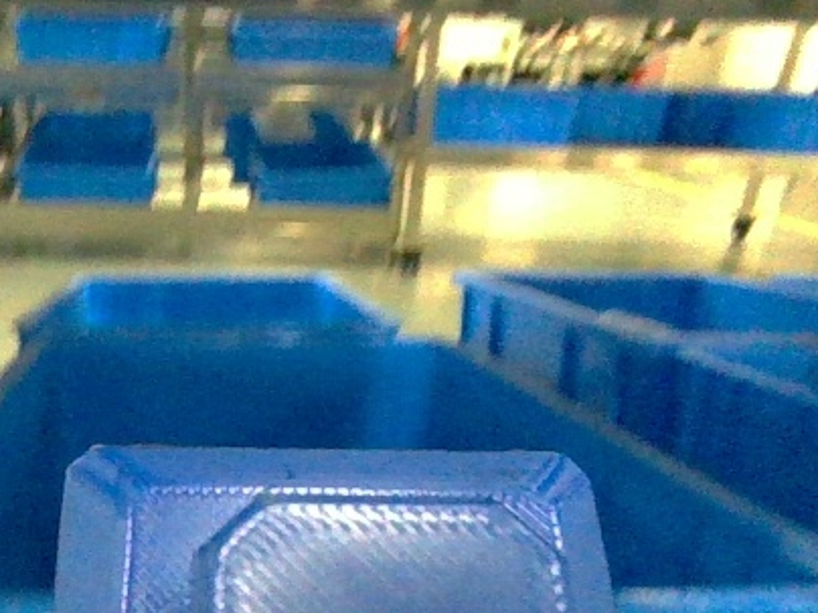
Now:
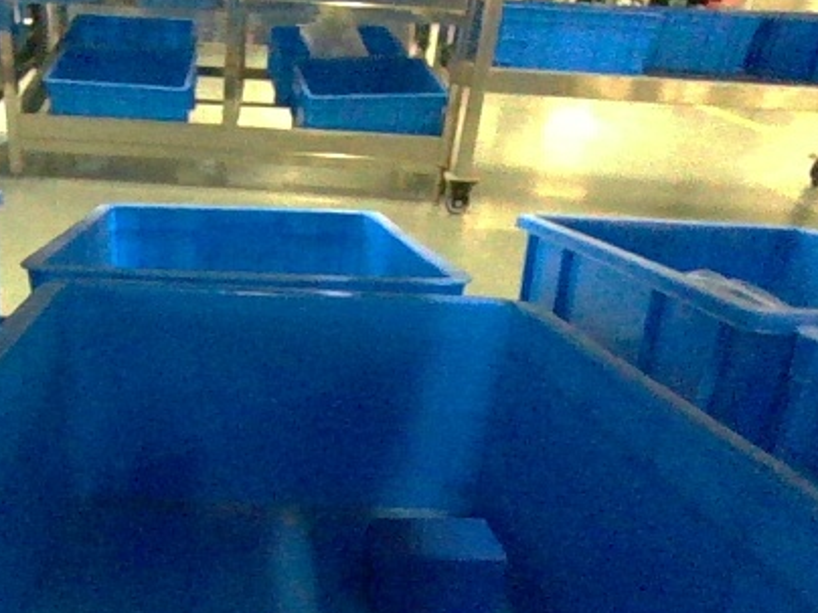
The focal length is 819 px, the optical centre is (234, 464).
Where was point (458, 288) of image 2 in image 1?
[392, 334]
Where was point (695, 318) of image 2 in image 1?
[602, 348]
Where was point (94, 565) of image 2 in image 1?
hidden
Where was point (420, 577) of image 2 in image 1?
hidden
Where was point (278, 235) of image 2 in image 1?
[238, 298]
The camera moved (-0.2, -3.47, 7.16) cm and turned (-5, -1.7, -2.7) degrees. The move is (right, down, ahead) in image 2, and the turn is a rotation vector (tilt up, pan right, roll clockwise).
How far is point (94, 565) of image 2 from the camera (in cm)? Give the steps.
Same point in image 1: hidden, so can't triangulate
Depth by eye ≈ 52.1 cm
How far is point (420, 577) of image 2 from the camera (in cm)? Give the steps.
Same point in image 1: hidden, so can't triangulate
Depth by eye ≈ 45.7 cm
